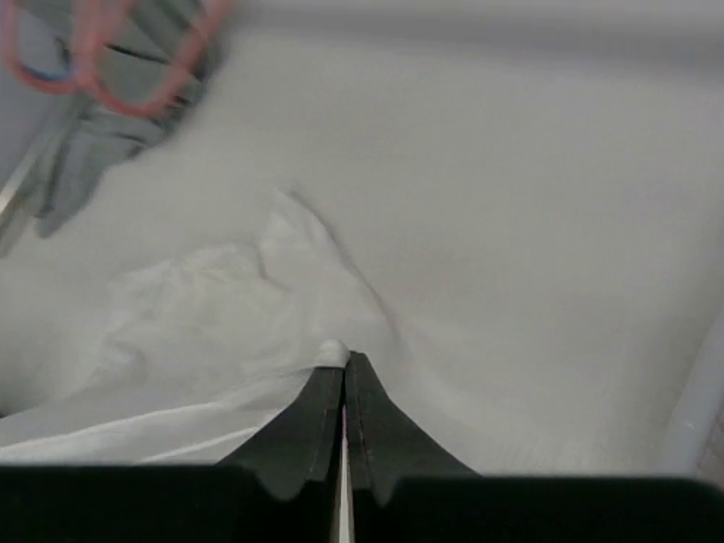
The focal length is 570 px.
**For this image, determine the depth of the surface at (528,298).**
401 mm

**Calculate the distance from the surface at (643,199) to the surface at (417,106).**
214 mm

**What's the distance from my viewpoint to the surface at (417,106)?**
521 mm

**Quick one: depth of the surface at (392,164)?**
503 mm

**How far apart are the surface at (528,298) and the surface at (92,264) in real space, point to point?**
469 mm

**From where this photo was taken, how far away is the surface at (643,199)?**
399 mm

